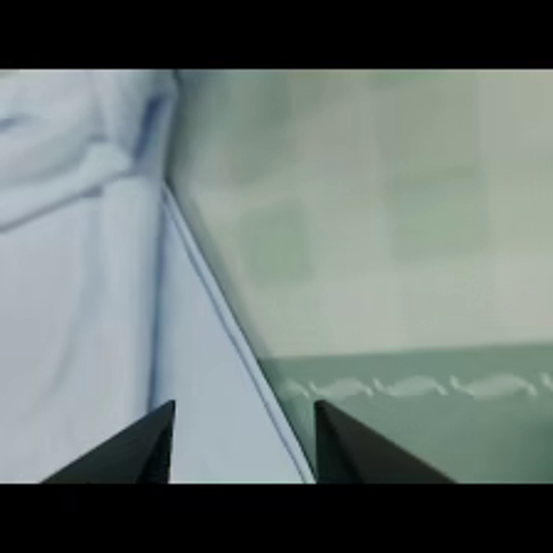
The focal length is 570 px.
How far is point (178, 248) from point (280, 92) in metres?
0.106

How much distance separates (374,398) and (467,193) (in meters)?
0.104

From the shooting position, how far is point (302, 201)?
0.874 feet

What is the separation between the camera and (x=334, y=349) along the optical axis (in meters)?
0.276

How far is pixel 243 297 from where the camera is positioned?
0.305 meters

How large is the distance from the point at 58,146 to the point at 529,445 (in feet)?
1.007

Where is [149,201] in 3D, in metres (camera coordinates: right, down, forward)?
(-0.053, -0.062, 0.328)

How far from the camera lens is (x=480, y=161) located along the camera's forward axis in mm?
215

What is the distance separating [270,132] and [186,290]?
106mm

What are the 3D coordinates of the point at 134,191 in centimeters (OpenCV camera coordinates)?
(-6.2, -6.8, 33.4)

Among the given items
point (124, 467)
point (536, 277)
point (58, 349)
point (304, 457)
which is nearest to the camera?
point (124, 467)

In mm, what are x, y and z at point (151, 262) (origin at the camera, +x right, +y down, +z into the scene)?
(-53, -27, 343)

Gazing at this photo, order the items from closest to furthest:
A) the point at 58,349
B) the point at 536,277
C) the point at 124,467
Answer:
1. the point at 124,467
2. the point at 536,277
3. the point at 58,349

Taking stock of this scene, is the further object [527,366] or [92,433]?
[92,433]

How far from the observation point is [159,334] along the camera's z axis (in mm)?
357

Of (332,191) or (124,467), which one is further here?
(332,191)

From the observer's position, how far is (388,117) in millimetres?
232

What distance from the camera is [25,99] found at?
0.359 meters

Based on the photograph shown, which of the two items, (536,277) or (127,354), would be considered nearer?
(536,277)

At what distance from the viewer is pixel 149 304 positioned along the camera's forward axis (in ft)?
1.164

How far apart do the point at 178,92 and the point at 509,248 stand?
0.182 m

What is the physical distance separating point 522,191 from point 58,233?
295mm

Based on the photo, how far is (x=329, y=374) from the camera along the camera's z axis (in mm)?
282
